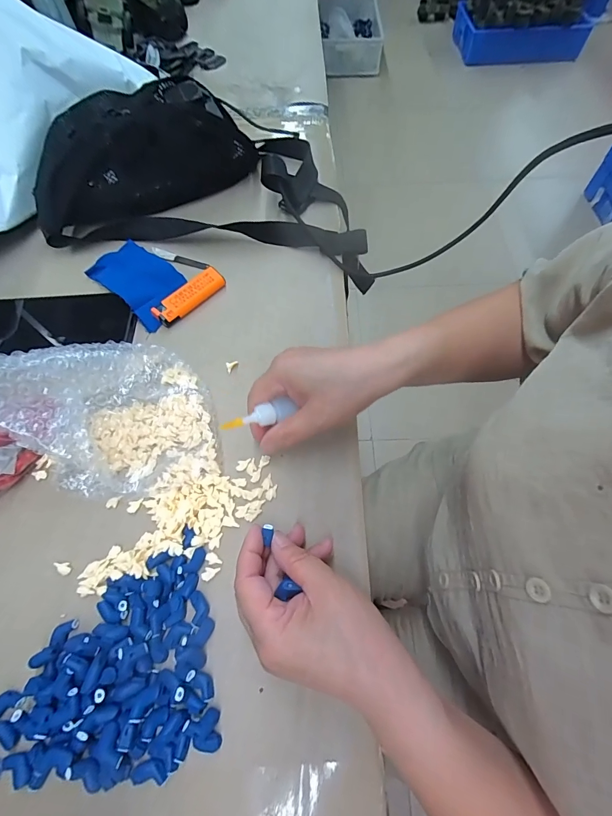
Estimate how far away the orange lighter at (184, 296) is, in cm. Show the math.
Opposite edges: (158, 319), (220, 273)
Actual size across the view ~ 8.0 cm
Size in the image = sqrt((220 - 158)**2 + (319 - 273)**2) = 77 px
Focal length ~ 360 px
Distance = focal length * actual size / size in the image = 360 * 8.0 / 77 = 37.4 cm
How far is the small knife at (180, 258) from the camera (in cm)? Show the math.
Opposite edges: (150, 250), (206, 268)
Actual size across the view ~ 6.7 cm
Size in the image = sqrt((206 - 150)**2 + (268 - 250)**2) = 59 px
Distance = focal length * actual size / size in the image = 360 * 6.7 / 59 = 40.9 cm
